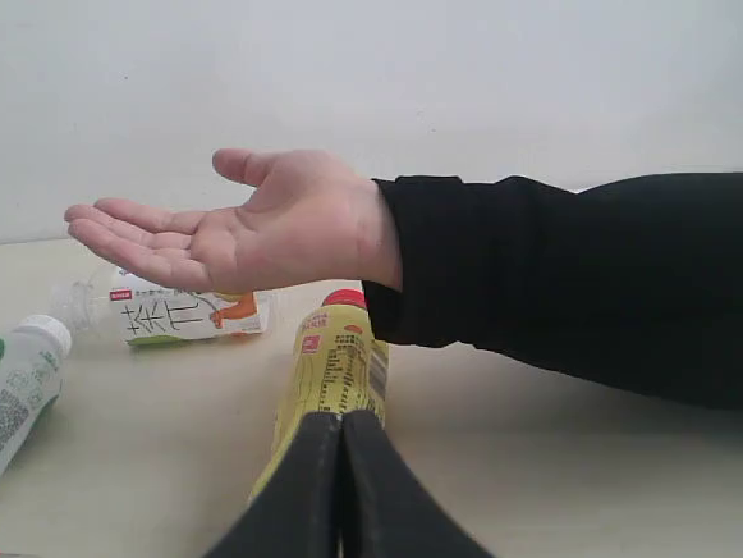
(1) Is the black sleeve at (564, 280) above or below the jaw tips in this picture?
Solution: above
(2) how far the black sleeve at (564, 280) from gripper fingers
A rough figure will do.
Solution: roughly 19 centimetres
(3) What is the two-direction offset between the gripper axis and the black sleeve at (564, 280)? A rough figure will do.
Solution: 10 centimetres to the right, then 2 centimetres down
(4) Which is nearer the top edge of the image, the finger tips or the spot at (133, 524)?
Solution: the finger tips
